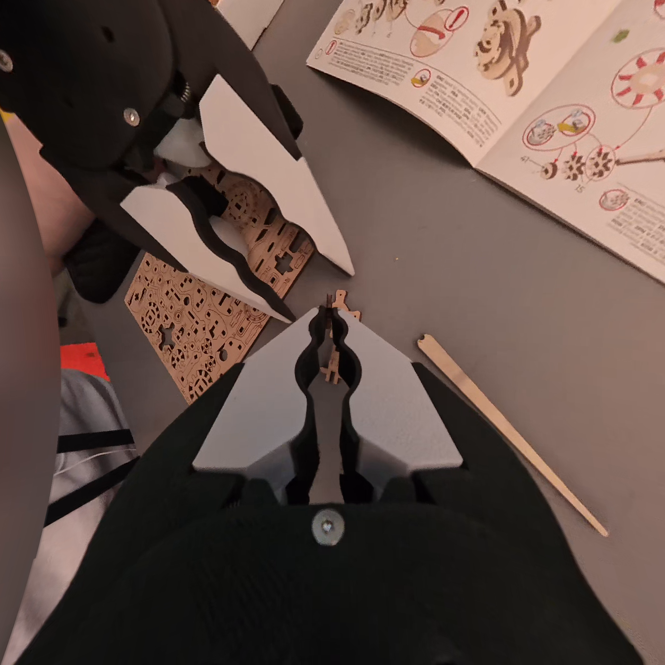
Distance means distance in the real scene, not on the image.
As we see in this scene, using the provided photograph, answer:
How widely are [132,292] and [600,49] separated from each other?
0.363 metres

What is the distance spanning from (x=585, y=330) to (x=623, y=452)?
5.0 cm

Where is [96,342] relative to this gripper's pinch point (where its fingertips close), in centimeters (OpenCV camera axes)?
(-26.5, 2.4, 16.2)

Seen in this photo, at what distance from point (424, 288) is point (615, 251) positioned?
0.075 m

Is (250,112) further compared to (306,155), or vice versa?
(306,155)

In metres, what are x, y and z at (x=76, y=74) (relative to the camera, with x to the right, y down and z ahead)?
(-0.094, -0.095, 0.103)

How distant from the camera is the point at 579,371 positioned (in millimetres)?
118

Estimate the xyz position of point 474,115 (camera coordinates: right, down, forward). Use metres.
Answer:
(0.067, -0.102, 0.132)

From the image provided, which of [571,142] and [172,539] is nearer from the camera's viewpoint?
[172,539]

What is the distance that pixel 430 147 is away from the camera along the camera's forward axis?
0.497 ft

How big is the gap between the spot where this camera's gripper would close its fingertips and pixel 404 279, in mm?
45

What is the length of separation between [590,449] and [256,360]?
0.139 m

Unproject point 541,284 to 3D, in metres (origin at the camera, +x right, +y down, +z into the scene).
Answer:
(0.094, -0.022, 0.126)

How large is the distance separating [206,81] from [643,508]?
0.235 meters

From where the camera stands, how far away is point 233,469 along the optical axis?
0.208 ft

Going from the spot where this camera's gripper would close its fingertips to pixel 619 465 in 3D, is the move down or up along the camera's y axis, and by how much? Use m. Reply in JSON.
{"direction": "down", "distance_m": 0.066}

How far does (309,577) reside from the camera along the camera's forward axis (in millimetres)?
44

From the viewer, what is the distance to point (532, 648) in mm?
38

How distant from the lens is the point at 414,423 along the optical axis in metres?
0.074

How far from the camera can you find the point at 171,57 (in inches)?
3.98

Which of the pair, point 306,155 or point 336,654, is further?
point 306,155

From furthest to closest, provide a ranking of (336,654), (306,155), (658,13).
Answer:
(306,155) > (658,13) > (336,654)

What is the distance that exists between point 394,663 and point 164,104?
6.70 inches

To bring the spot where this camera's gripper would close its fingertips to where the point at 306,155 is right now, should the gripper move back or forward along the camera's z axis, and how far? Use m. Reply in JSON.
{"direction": "forward", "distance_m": 0.037}

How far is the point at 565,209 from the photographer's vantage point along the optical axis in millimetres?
121

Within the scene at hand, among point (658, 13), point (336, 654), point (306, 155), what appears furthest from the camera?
point (306, 155)

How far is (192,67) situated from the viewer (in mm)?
105
